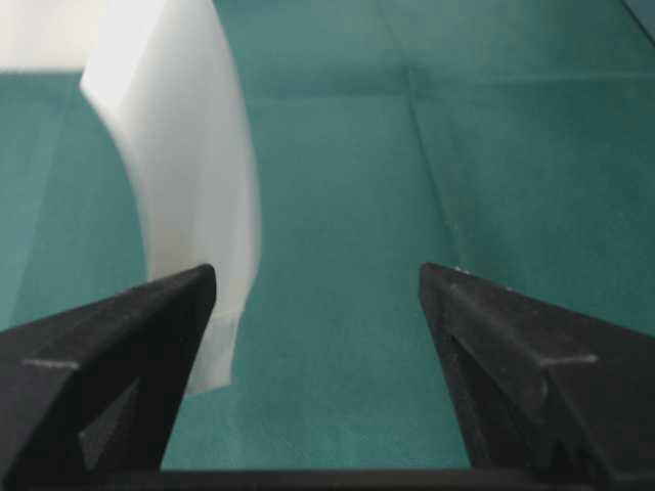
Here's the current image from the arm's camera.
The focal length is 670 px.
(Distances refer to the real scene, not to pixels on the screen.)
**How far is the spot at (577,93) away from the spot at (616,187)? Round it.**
10 centimeters

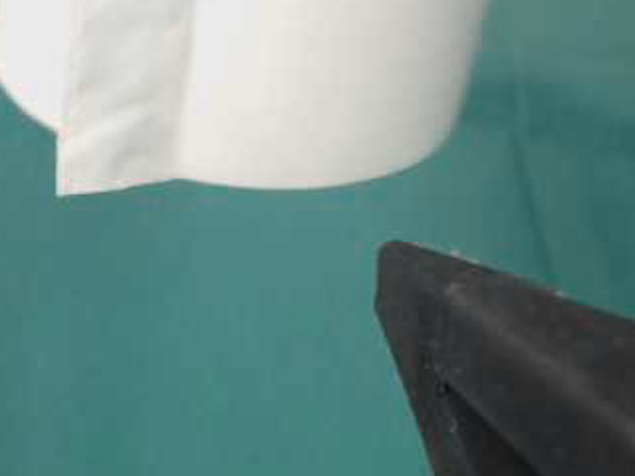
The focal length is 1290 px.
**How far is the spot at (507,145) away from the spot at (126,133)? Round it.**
33 centimeters

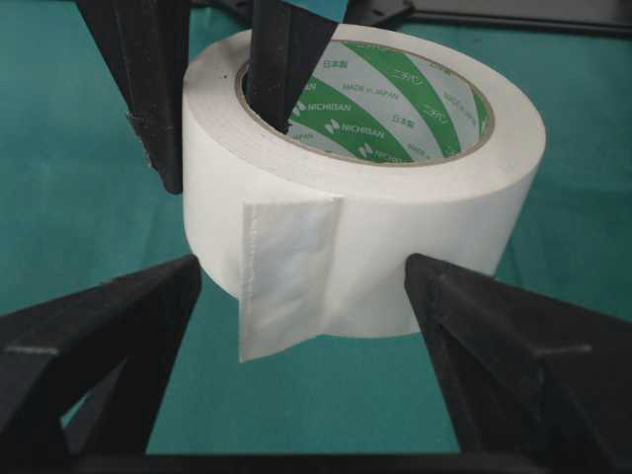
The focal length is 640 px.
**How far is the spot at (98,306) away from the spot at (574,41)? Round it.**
62 centimeters

